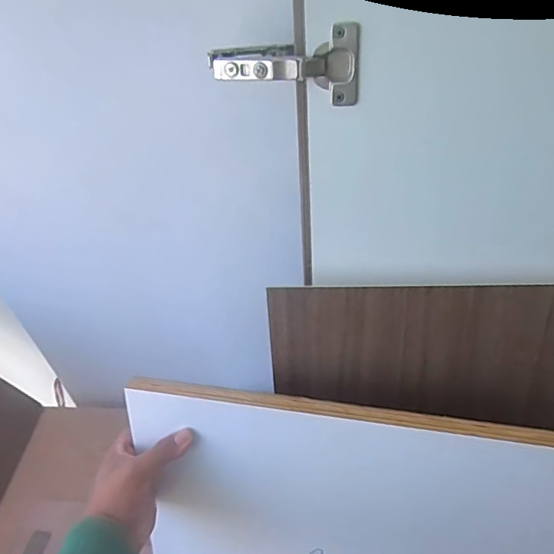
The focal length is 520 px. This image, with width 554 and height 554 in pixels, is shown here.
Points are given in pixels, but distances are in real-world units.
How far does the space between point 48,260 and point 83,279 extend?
61 millimetres

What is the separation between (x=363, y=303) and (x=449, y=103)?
0.641 feet

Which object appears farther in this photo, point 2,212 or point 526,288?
point 2,212

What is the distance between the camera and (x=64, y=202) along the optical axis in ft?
2.454

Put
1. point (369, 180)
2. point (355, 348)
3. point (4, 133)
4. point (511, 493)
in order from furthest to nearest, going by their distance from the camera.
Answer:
point (4, 133), point (511, 493), point (355, 348), point (369, 180)

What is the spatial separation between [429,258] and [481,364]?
125 mm

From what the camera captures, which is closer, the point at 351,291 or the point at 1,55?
the point at 351,291

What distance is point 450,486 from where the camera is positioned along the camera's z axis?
2.001 ft

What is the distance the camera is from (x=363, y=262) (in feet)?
1.582

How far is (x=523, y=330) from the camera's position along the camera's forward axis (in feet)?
1.586

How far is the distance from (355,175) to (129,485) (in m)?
0.353

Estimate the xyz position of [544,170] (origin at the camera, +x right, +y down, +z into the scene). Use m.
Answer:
(0.236, -0.094, 0.455)

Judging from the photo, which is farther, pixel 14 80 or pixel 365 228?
pixel 14 80

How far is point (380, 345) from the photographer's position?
0.506 m

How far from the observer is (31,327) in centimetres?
87.6

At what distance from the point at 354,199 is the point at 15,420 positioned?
0.745 m

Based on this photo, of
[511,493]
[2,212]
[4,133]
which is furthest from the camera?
[2,212]

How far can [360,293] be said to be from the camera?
1.572ft

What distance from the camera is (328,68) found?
42.6 cm

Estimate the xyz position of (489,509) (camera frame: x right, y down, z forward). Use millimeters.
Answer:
(240, 263, 584)

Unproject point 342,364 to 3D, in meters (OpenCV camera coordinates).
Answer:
(0.066, 0.089, 0.521)

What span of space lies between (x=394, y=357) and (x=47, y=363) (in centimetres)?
66.2

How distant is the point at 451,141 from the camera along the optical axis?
45.6cm
